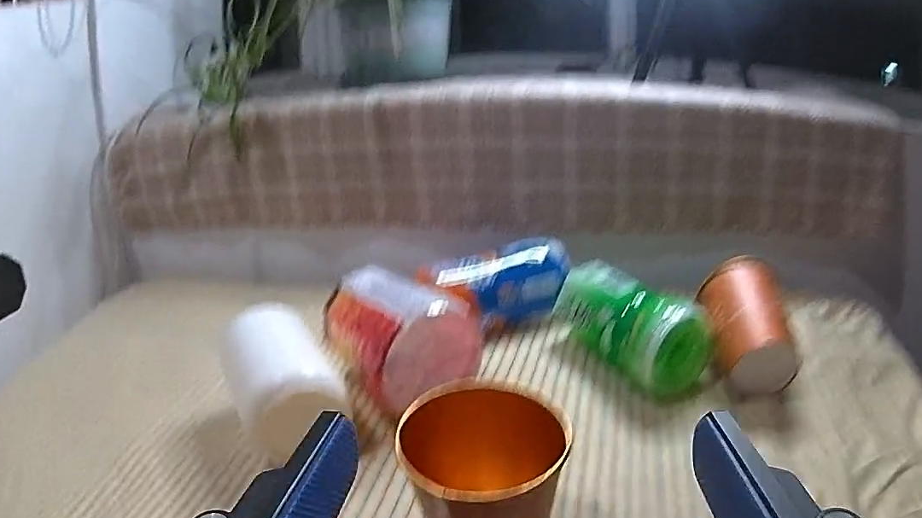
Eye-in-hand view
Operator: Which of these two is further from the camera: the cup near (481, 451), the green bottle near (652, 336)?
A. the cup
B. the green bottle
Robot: B.
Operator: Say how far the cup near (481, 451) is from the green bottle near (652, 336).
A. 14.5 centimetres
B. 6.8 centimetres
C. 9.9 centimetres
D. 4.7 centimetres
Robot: A.
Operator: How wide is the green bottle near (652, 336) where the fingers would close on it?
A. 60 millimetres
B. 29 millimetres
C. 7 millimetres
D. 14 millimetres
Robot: A.
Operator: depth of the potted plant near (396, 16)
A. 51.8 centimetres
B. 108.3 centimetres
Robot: A.
